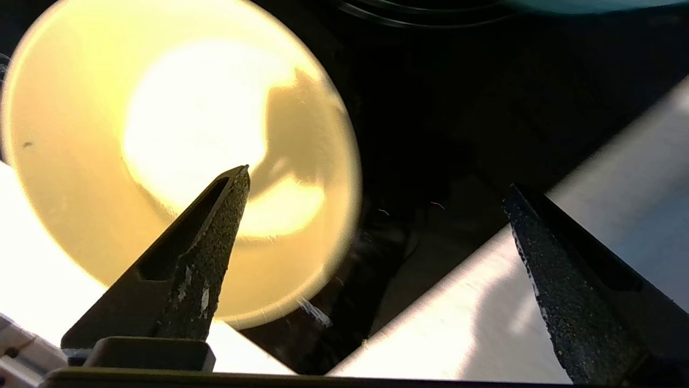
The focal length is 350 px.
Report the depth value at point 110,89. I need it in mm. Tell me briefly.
From the lens, point 110,89 is about 158 millimetres away.
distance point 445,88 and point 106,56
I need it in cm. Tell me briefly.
Straight-line distance, point 445,88 to point 106,56: 14.7 centimetres.
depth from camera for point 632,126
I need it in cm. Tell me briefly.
The depth of point 632,126 is 15.0 centimetres.
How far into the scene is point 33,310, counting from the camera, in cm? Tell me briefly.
The camera sees point 33,310 at a depth of 20.6 centimetres.
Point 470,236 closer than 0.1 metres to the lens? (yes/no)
no
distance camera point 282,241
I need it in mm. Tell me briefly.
In this image, the depth of point 282,241 is roughly 182 millimetres.
